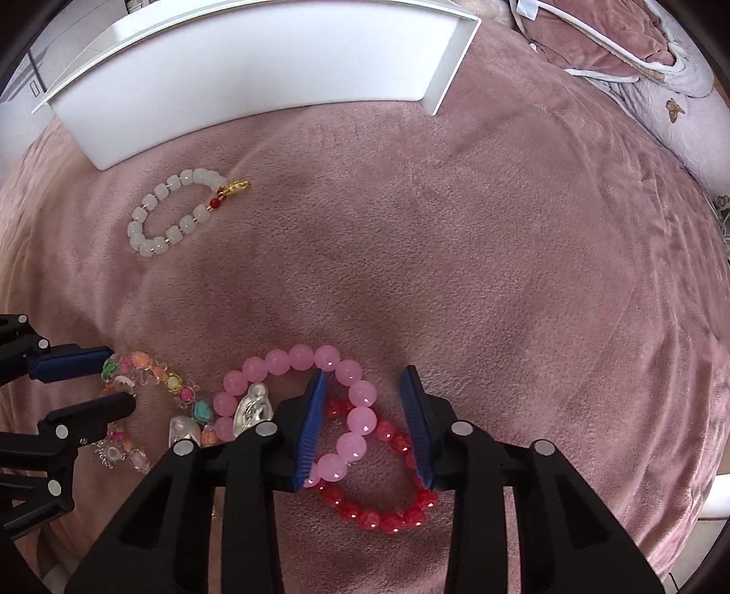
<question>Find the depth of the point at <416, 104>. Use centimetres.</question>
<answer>About 19.0 centimetres from the camera.</answer>
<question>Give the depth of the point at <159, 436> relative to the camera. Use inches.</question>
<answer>Around 3.9 inches.</answer>
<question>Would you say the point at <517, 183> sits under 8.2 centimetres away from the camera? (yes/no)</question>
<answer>no</answer>
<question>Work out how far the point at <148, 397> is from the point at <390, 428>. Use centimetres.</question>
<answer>roughly 12.0 centimetres</answer>
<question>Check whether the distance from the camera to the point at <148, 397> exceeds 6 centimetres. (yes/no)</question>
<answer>yes</answer>
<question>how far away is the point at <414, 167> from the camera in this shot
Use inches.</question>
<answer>6.4 inches from the camera.</answer>
